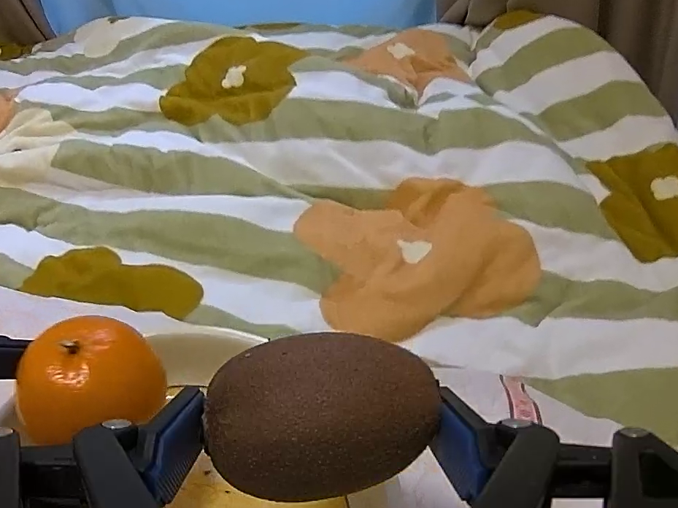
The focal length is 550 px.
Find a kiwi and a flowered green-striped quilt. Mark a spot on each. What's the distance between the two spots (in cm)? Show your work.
Kiwi: pixel (309, 417), depth: about 11.6 cm
Flowered green-striped quilt: pixel (492, 200), depth: about 62.7 cm
Gap across the image: about 24.5 cm
Depth gap = 62.7 - 11.6 = 51.1 cm
Straight-line distance = sqrt(gap across the image^2 + depth gap^2) = sqrt(24.5^2 + 51.1^2) = 56.7 cm
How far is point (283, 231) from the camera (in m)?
0.631
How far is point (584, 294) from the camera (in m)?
0.523
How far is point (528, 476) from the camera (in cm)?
7.6
